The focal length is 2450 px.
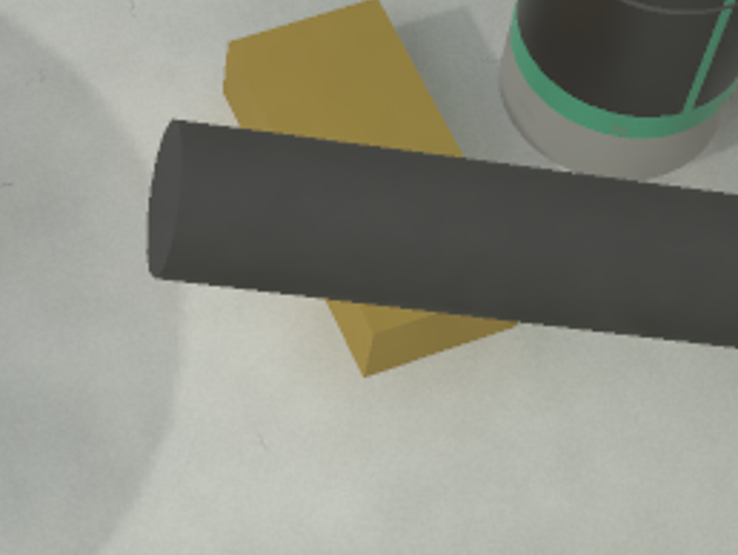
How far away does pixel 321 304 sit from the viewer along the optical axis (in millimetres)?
460

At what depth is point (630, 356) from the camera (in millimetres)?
462

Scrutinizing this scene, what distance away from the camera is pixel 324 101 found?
0.464 metres

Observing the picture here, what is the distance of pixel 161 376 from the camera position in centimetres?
44.9

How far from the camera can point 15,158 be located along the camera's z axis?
469 millimetres

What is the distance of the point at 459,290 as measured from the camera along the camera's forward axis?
0.336m

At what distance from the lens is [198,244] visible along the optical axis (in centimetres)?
32.4

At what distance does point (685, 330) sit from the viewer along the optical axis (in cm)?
34.7
